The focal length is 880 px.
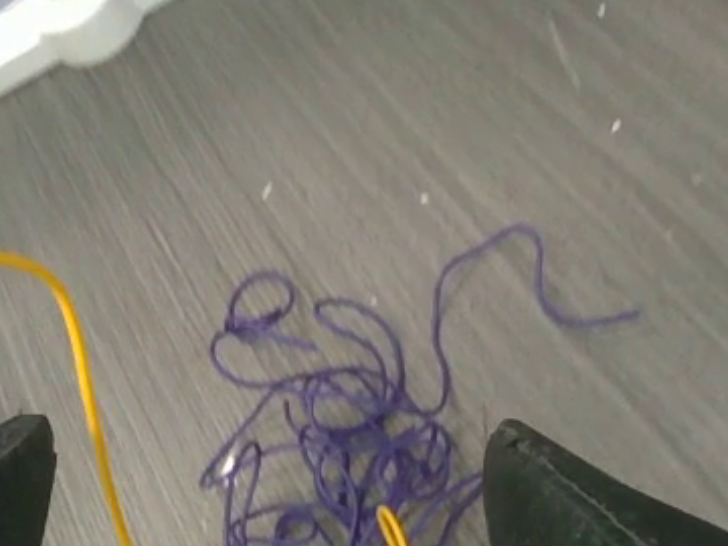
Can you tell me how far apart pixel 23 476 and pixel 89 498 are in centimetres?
21.6

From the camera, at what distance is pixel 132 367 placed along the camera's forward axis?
0.350m

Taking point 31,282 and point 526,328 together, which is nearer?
point 526,328

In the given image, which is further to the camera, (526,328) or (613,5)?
(613,5)

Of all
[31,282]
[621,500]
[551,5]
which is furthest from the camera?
[31,282]

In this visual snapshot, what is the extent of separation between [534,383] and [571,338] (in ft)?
0.063

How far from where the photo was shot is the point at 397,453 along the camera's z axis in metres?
0.296

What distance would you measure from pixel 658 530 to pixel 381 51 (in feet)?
1.044

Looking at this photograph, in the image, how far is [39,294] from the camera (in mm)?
386

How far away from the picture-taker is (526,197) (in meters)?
0.329

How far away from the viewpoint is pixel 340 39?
39.9cm

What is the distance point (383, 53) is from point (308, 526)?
204 millimetres

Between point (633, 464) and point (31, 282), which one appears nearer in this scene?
point (633, 464)

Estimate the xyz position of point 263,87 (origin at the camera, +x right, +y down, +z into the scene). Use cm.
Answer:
(-4.6, -8.3, 40.0)

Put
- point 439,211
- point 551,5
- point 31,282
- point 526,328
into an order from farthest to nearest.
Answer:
point 31,282, point 551,5, point 439,211, point 526,328

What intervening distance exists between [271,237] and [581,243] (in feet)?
0.399

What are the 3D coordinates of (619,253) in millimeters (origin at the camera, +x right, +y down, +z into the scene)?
(86, -6, 307)

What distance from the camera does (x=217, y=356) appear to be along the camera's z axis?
33.9 cm

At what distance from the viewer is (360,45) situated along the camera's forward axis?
1.288ft

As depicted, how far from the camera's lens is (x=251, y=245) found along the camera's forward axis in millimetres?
360

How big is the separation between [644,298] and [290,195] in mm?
146

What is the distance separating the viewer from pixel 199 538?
11.99 inches

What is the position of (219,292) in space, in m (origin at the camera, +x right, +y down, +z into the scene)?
(-0.059, 0.008, 0.354)
